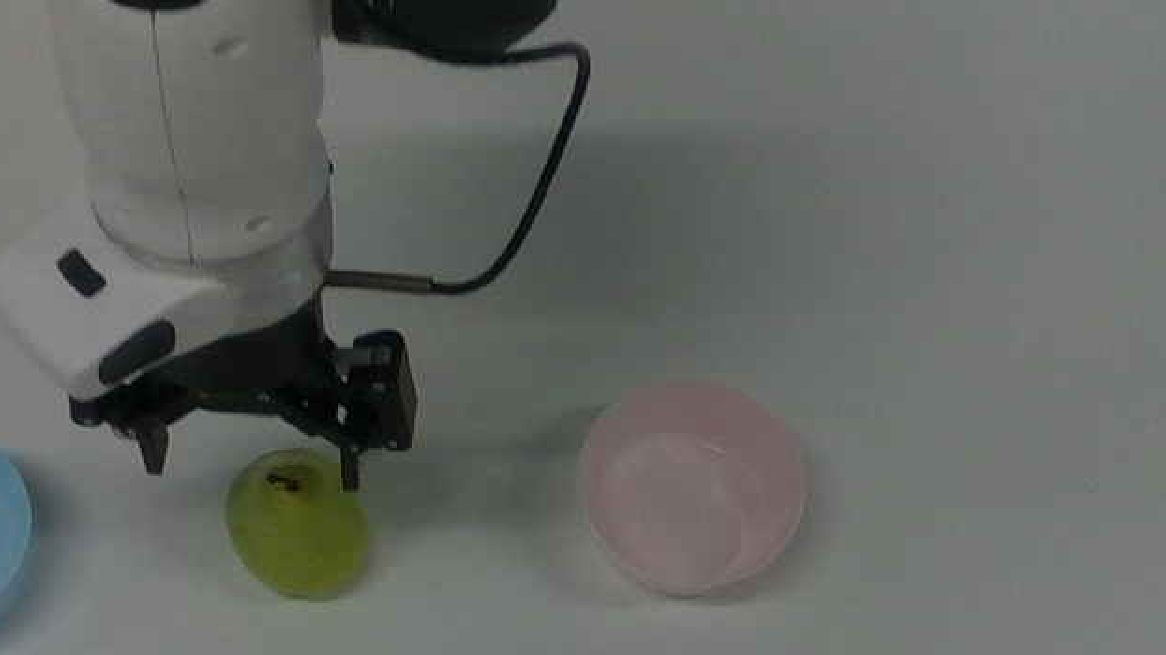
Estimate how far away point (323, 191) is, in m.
0.609
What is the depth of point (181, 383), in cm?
67.6
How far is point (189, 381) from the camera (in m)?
0.672
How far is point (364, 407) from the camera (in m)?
0.760
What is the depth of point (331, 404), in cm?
74.2
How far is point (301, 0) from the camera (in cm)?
52.6
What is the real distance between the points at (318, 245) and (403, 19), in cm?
8.9
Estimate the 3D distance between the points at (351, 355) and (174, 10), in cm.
23.8
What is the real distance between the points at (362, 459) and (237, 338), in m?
0.144
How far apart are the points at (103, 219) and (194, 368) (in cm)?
8.5
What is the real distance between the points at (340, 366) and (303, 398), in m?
0.026
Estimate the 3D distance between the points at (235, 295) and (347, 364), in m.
0.108
